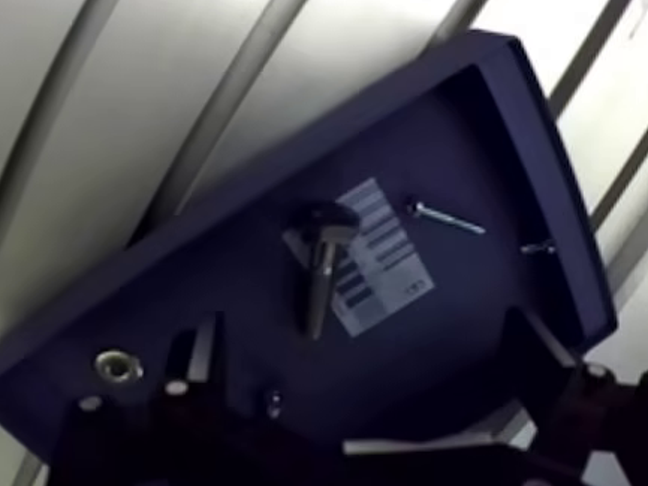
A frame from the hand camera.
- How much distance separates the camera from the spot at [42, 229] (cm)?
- Roughly 17.8cm.
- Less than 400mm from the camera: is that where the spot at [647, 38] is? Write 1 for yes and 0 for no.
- 1
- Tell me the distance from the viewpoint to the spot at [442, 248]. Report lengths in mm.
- It's 203mm away.
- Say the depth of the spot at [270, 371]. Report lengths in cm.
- The spot at [270, 371] sits about 21.0cm away.
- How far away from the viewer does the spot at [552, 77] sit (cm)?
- It's about 19.1cm away.
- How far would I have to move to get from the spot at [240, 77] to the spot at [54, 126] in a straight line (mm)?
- ~62mm
